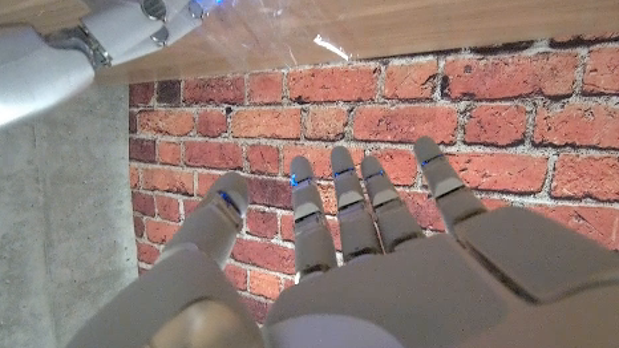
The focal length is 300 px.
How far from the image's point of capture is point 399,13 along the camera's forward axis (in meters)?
0.35

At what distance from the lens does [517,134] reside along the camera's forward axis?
0.44 metres

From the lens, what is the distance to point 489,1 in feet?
1.04

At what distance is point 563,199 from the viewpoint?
0.42 m

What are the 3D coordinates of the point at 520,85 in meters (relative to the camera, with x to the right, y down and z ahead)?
(0.318, -0.122, 0.434)

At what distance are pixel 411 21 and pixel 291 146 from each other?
1.051ft

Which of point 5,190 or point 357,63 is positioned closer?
point 357,63

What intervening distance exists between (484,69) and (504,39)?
1.79 inches

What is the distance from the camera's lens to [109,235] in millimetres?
886

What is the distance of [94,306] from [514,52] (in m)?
1.13

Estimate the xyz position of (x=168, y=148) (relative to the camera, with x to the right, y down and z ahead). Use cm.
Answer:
(-36.3, -6.0, 78.8)

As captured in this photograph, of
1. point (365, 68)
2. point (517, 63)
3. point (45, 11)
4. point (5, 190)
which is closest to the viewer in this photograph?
point (45, 11)

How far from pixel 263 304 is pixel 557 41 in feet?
2.34

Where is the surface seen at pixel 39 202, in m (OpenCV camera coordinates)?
(-0.645, 0.065, 0.743)

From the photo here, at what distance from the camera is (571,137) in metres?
0.41

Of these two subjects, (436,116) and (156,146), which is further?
(156,146)

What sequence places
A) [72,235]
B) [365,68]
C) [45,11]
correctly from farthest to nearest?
[72,235], [365,68], [45,11]

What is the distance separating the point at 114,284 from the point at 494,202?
1018mm

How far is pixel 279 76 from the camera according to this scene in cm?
61.8

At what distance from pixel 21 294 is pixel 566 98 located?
1.14 metres

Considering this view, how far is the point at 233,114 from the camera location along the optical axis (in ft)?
2.24

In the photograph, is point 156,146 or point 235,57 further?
point 156,146

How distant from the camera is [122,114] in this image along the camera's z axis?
857mm
